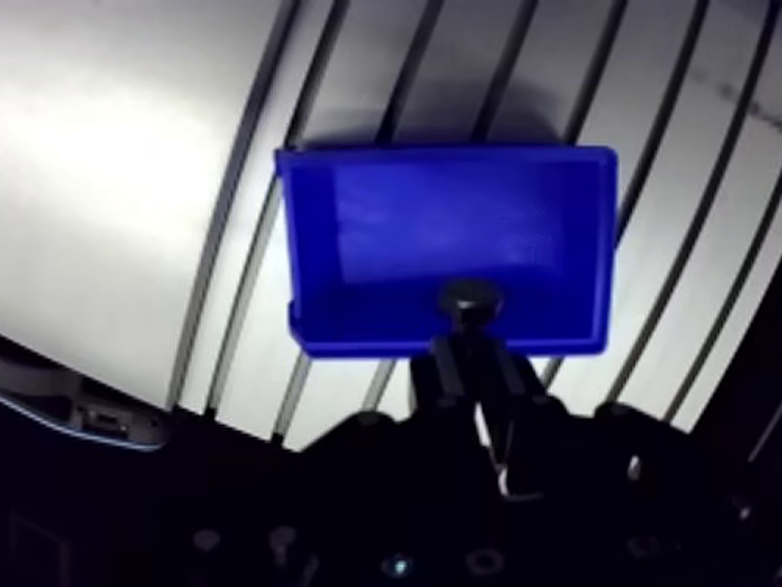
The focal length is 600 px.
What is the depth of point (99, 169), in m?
0.340
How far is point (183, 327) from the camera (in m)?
0.369
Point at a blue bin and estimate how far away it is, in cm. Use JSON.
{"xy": [412, 219], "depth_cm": 34.6}
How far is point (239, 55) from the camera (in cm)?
31.3
